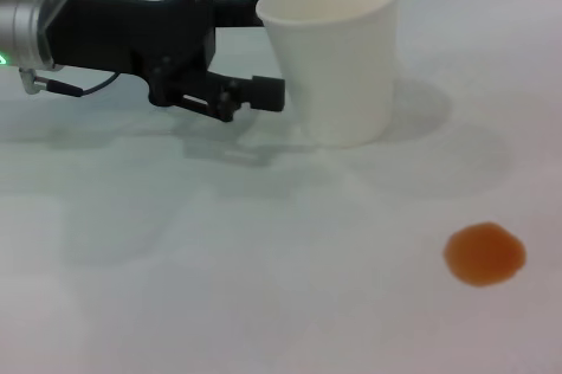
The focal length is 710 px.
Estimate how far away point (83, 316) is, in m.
0.33
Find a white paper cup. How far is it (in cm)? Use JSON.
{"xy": [335, 55], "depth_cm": 36.3}
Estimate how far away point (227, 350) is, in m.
0.30
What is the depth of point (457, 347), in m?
0.27
